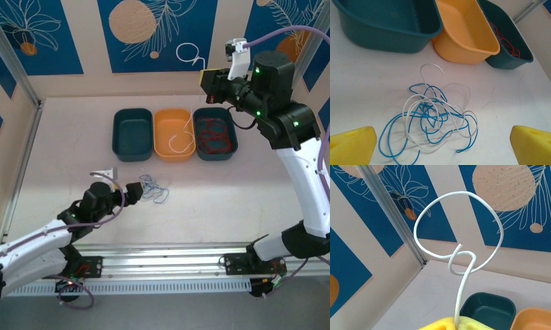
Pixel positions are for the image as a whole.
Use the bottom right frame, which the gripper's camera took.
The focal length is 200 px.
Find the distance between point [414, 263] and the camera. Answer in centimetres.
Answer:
103.9 centimetres
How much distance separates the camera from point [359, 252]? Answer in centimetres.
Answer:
81.3 centimetres
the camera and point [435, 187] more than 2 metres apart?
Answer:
nope
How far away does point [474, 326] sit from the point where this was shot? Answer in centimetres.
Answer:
7.9 centimetres
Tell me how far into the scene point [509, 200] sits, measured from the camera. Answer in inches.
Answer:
21.5 inches
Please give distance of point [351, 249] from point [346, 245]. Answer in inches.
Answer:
1.0 inches
